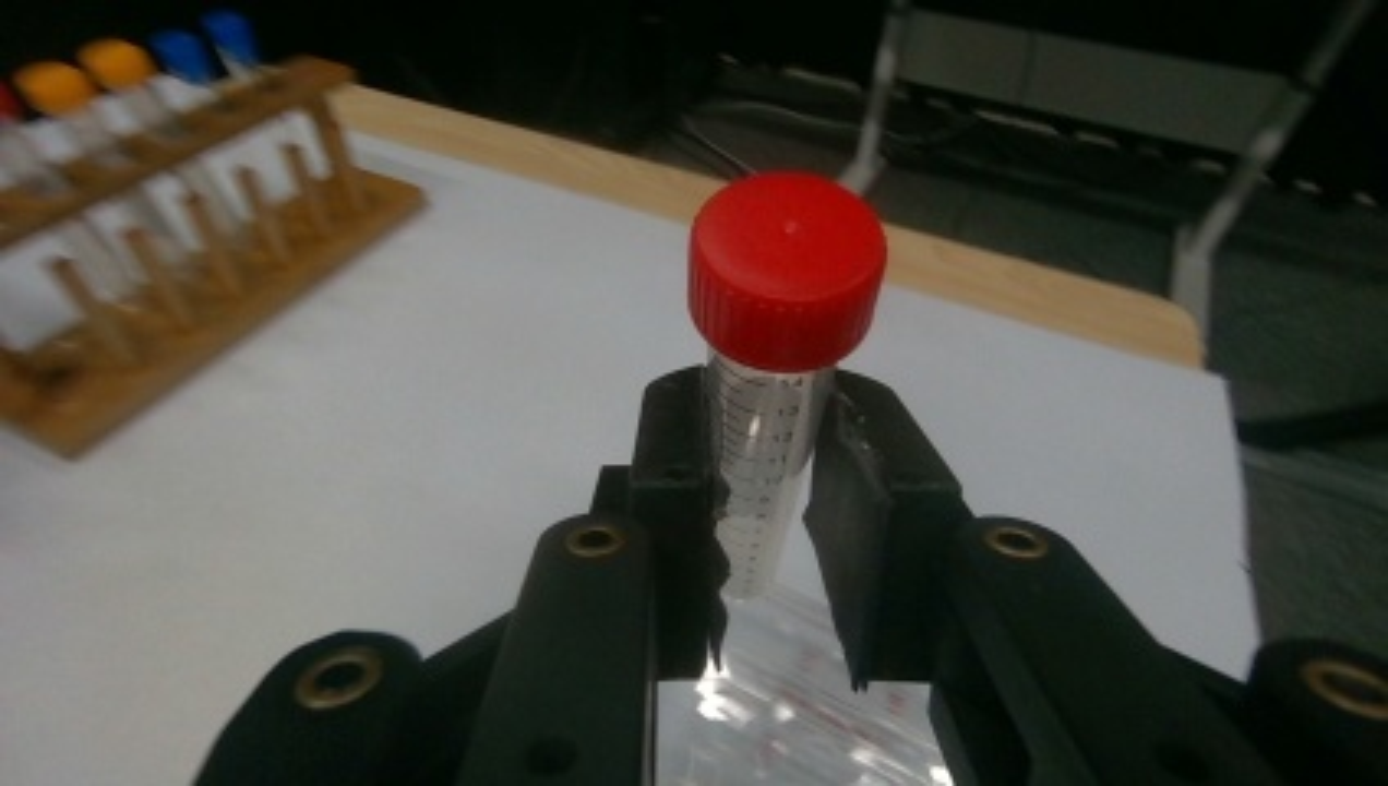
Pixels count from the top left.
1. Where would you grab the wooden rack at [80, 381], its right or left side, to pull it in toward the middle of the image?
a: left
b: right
b
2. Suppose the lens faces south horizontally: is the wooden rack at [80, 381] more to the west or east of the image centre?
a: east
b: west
a
